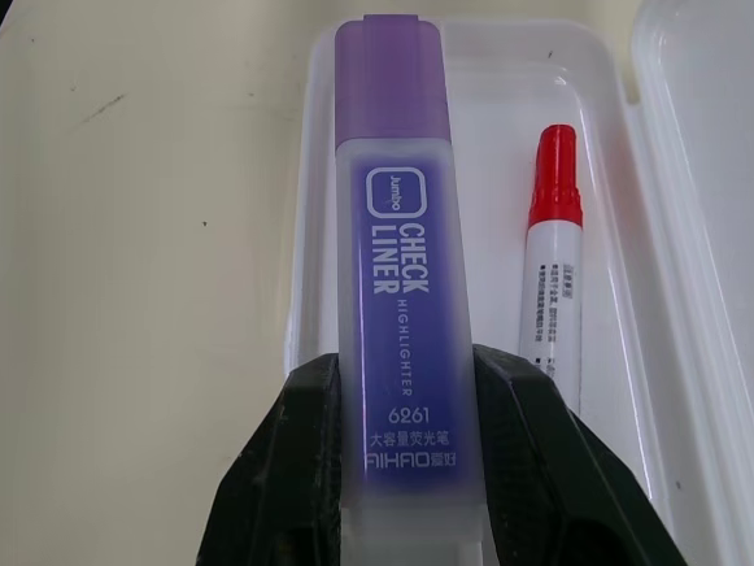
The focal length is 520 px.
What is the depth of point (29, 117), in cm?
15.0
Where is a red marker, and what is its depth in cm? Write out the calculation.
Pixel: (550, 310)
Opposite edges: (524, 268), (579, 269)
Size in pixels = √((579 - 524)² + (269 - 268)²) = 55 px
Physical size ≈ 1.3 cm
Depth = focal length · physical size / size in pixels = 520 · 1.3 / 55 = 12.3 cm
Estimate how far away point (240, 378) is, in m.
0.124
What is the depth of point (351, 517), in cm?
8.5
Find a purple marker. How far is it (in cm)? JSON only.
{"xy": [409, 409], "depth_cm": 8.5}
